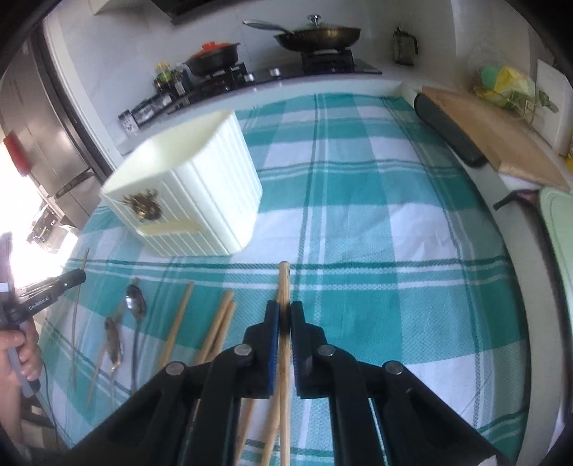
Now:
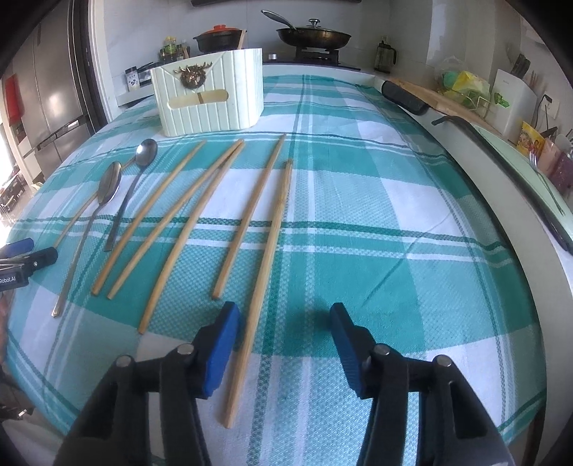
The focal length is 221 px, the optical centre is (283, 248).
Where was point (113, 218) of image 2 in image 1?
[129, 392]
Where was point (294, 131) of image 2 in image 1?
[300, 260]
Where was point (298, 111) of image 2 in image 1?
[307, 194]
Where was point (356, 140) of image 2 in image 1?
[385, 270]
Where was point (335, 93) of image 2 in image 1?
[357, 125]
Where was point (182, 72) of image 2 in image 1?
[130, 202]
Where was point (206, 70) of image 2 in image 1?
[155, 199]
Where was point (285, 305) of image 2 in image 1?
out of view
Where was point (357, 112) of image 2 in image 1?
[390, 175]
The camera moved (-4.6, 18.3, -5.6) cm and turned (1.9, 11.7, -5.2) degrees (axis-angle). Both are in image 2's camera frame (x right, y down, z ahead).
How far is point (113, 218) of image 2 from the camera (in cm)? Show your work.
In image 1: (129, 392)
Lens distortion: too large to triangulate
Estimated depth ≈ 17.5 cm
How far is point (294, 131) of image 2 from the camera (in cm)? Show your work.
In image 1: (300, 260)
Lens distortion: too large to triangulate
Estimated depth ≈ 27.8 cm
